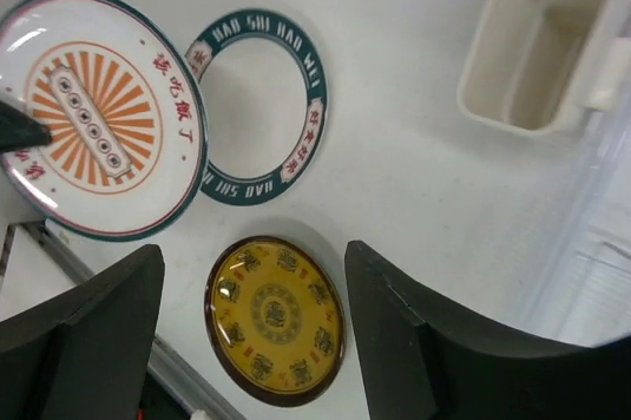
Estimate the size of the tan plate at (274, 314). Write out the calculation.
Real span ≈ 14.5 cm
Opposite edges: (274, 238), (274, 405)
Apparent span = 405 - 238 = 167 px
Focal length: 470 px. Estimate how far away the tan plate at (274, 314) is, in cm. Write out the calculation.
Distance from the camera = focal length × real span / apparent span = 470 × 14.5 / 167 = 40.8 cm
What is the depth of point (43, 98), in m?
0.33
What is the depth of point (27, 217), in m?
0.72
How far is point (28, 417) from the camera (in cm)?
6.7
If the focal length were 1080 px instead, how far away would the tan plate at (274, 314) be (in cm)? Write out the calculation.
Distance from the camera = focal length × real span / apparent span = 1080 × 14.5 / 167 = 93.8 cm
